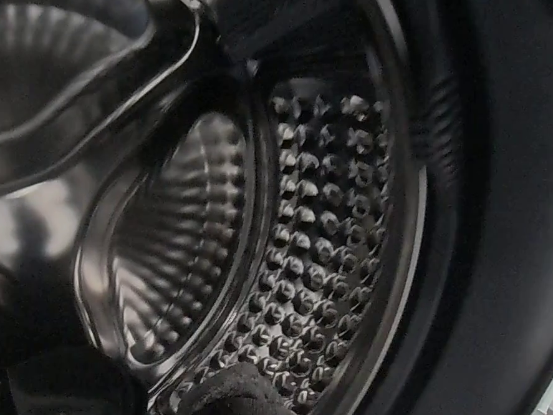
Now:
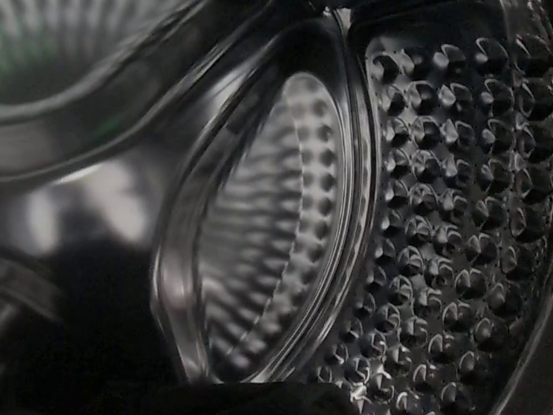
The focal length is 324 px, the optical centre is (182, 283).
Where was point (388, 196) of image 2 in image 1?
[279, 214]
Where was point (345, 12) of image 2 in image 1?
[252, 63]
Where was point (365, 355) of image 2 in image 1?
[255, 343]
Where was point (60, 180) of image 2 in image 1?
[10, 194]
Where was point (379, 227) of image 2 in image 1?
[271, 238]
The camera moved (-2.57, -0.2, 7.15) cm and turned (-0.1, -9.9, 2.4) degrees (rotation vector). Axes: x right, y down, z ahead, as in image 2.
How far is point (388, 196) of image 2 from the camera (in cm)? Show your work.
Match in image 1: (279, 214)
Lens distortion: too large to triangulate
Depth ≈ 25.8 cm
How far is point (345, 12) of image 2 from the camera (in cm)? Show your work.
Match in image 1: (252, 63)
Lens distortion: too large to triangulate
Depth ≈ 19.9 cm
